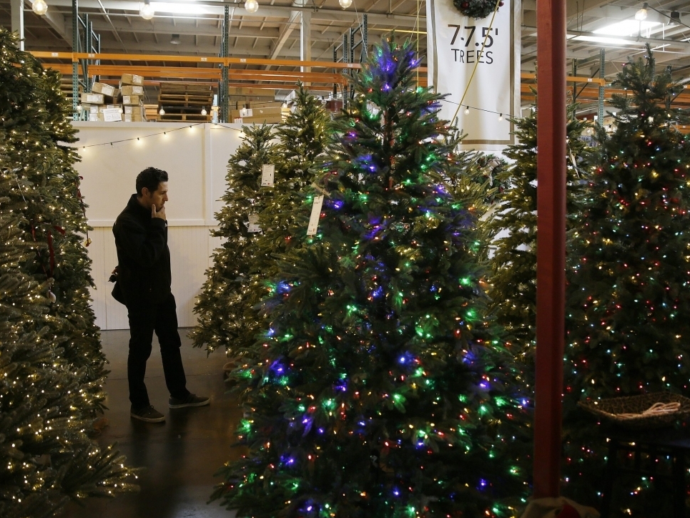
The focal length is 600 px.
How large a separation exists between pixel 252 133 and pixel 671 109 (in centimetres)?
395

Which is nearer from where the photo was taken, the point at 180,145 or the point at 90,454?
the point at 90,454

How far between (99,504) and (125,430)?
1.06 metres

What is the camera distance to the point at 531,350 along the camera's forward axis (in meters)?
2.65

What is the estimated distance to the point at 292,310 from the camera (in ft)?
6.67

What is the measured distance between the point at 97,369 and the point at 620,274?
3227mm

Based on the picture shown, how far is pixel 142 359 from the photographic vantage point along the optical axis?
417cm

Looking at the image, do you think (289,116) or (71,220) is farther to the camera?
(289,116)

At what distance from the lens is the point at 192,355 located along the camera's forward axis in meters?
6.47

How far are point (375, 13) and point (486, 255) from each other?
8.33 meters

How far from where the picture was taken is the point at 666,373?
2219mm

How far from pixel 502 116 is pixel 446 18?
70 cm

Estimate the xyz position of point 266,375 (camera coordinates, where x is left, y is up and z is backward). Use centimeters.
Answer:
(27, -40, -207)

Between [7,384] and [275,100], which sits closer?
[7,384]

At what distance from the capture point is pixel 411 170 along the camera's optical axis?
2092 millimetres

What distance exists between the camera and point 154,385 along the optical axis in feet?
17.3

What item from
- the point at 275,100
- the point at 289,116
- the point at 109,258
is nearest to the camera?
the point at 289,116

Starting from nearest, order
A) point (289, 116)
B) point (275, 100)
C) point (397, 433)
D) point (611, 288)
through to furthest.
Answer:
point (397, 433) → point (611, 288) → point (289, 116) → point (275, 100)

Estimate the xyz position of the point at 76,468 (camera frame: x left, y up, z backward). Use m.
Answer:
(0.97, -0.76, -2.18)

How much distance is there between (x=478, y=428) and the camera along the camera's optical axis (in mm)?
2028

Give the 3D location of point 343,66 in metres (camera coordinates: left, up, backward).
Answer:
(0.02, 2.82, -8.72)

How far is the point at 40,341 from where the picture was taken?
2.23 metres

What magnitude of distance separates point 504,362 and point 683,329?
0.72 meters
